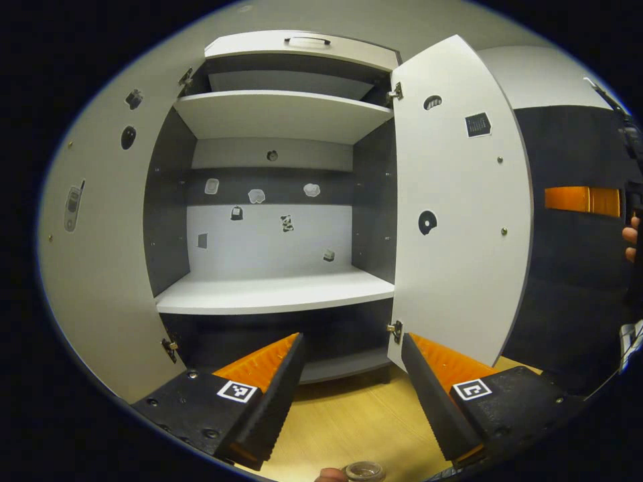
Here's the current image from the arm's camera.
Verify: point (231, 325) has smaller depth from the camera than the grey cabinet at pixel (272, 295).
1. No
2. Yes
1
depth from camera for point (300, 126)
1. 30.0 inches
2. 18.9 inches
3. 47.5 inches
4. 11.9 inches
2
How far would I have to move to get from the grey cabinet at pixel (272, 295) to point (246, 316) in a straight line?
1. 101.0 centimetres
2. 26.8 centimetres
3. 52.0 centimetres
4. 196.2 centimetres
2
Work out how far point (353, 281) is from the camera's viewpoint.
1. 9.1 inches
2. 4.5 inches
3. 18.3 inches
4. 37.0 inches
3
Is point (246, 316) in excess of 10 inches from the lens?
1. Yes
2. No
1
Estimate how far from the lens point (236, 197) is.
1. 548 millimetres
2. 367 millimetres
1
